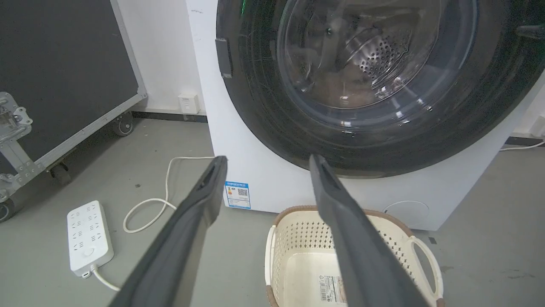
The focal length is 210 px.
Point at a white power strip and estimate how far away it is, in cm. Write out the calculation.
Location: (90, 243)
Edges: (68, 244), (109, 234)
Size in pixels = √((109 − 68)² + (244 − 234)²) = 42 px
Actual size ≈ 10.9 cm
Depth = focal length × actual size ÷ size in pixels = 210 × 10.9 ÷ 42 = 54.5 cm
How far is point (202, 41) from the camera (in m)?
0.36
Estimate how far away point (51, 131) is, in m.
0.66
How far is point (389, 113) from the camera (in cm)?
40.9
